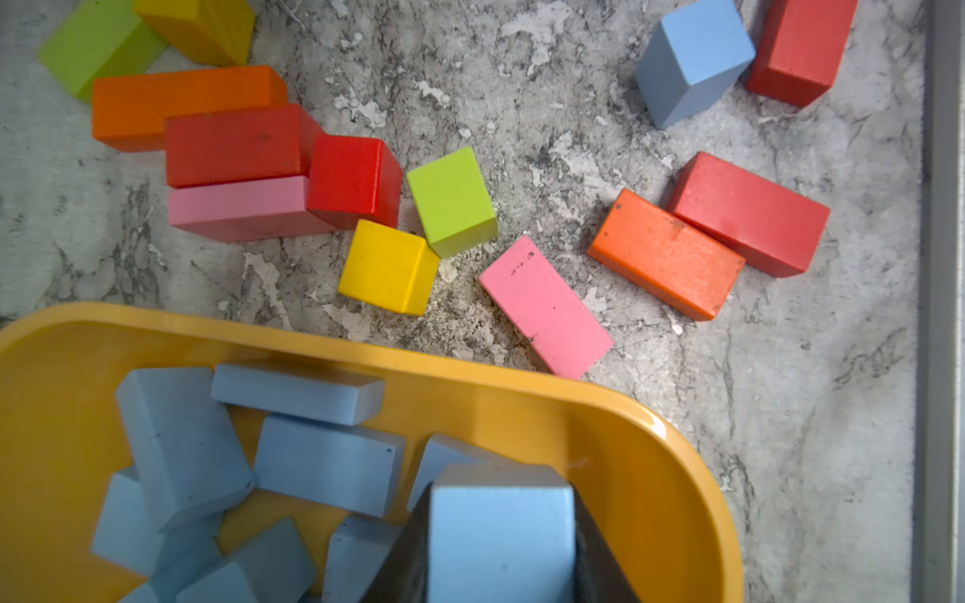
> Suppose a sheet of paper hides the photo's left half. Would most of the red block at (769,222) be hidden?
no
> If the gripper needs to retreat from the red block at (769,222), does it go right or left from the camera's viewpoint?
left
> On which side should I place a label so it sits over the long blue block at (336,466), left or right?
left
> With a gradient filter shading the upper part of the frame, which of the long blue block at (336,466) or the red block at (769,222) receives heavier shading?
the red block
